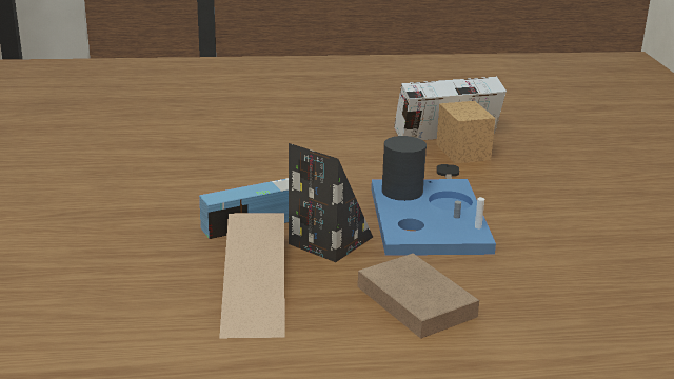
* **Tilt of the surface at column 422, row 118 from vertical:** 16 deg
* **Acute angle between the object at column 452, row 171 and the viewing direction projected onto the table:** 4 deg
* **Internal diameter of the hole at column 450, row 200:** 1.9 in
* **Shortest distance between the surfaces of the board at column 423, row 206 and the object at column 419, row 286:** 1.1 in
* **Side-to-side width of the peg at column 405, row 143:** 1.8 in
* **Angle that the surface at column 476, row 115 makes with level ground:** 2 deg
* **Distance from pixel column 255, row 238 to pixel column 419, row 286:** 6.8 in
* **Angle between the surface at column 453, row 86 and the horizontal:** 16 deg
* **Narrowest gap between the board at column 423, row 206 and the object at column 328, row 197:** 0.3 in
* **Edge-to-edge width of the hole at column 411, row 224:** 1.1 in
